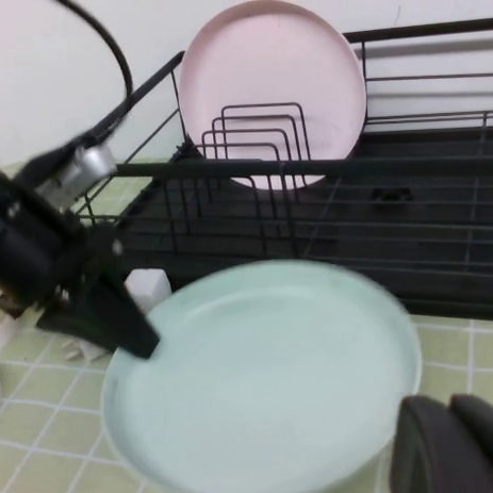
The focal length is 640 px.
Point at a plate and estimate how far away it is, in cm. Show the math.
Position in the image: (269, 389)
Edges: (104, 384), (417, 384)
Span in the image = 417 - 104 = 313 px
True span ≈ 20.5 cm
Distance = focal length * true span / span in the image = 640 * 20.5 / 313 = 41.9 cm
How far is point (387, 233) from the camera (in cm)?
54.8
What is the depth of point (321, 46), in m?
0.61
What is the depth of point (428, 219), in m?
0.58
